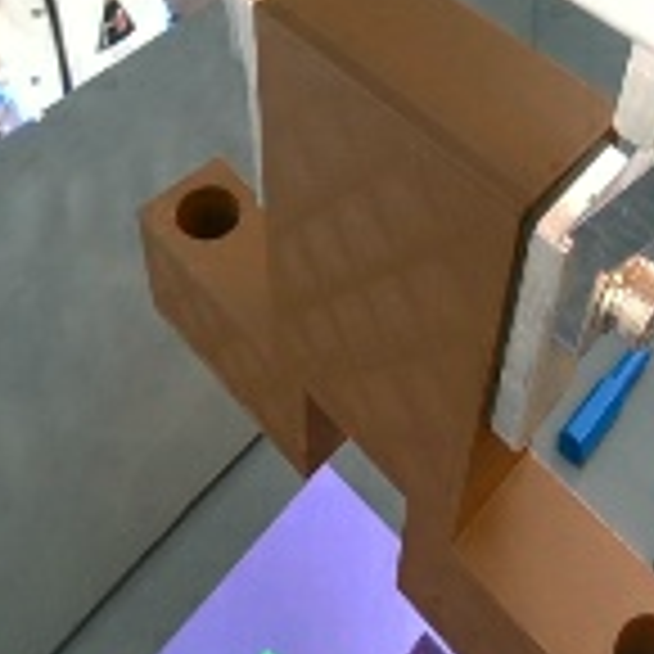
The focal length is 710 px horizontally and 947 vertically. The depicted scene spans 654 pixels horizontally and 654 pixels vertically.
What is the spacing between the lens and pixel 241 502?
0.481m

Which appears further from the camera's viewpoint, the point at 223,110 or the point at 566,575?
the point at 223,110

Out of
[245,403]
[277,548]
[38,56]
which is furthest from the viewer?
[38,56]

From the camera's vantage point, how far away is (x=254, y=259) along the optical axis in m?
0.214

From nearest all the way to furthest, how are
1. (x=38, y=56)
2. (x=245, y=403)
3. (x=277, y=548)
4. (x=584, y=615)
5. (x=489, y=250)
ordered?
(x=489, y=250) → (x=584, y=615) → (x=245, y=403) → (x=277, y=548) → (x=38, y=56)

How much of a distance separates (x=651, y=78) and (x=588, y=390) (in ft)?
1.515

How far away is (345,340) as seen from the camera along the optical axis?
16.0cm

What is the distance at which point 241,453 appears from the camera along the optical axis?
0.496m

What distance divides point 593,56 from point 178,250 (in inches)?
21.27

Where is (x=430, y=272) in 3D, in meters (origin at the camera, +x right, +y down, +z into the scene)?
(0.019, -0.007, 0.130)

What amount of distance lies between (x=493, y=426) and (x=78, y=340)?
354 millimetres

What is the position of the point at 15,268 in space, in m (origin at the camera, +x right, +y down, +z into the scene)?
(-0.180, -0.025, 0.421)

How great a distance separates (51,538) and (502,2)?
1.666ft

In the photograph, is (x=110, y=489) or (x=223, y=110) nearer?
(x=110, y=489)

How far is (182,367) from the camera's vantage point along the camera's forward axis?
47.7cm

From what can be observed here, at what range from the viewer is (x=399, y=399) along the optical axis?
15.3 cm

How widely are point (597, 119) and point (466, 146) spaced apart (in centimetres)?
2.5

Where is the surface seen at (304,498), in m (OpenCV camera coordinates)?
(-0.013, 0.077, 0.418)

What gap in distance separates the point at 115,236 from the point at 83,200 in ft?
0.081

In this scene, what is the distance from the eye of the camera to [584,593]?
155 millimetres

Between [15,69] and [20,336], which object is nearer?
[20,336]

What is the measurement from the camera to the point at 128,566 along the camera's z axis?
45.0 centimetres

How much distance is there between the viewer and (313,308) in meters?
0.166
